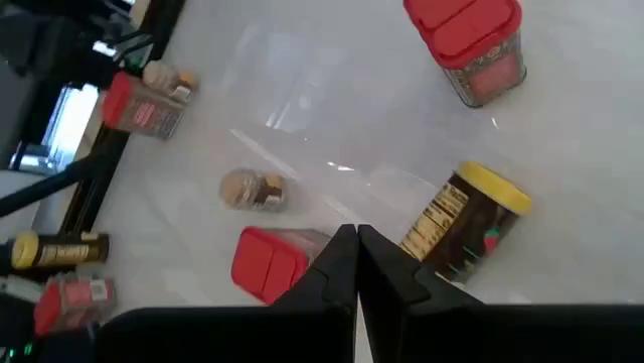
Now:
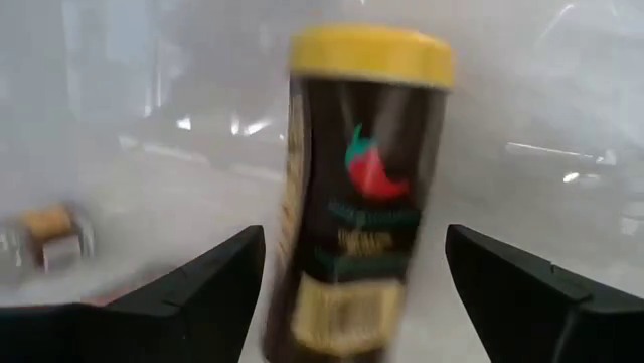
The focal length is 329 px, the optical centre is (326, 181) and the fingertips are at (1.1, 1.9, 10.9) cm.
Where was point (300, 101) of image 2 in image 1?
[457, 190]
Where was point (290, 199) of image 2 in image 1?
[427, 230]
